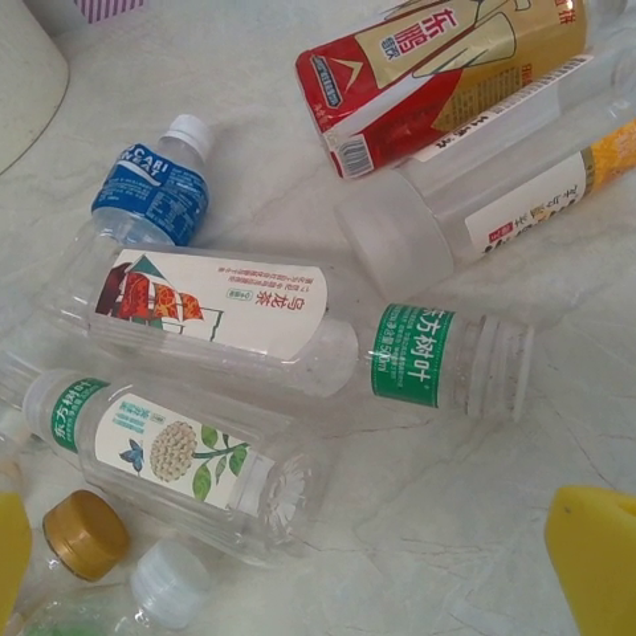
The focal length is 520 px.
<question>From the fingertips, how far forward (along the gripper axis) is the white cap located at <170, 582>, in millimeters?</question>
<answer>70 mm.</answer>
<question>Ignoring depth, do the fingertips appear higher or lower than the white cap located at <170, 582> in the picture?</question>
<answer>Higher.</answer>
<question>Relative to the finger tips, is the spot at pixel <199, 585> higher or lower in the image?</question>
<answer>Lower.</answer>
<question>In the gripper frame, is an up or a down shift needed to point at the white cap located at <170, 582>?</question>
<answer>Down.</answer>
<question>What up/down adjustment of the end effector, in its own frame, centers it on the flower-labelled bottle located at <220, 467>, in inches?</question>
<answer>Down by 2.6 in.</answer>
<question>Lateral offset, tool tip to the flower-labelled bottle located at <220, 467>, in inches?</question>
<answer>Left by 0.9 in.</answer>
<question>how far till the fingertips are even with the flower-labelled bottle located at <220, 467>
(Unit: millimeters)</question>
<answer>86 mm.</answer>
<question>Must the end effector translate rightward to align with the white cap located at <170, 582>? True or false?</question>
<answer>False.</answer>
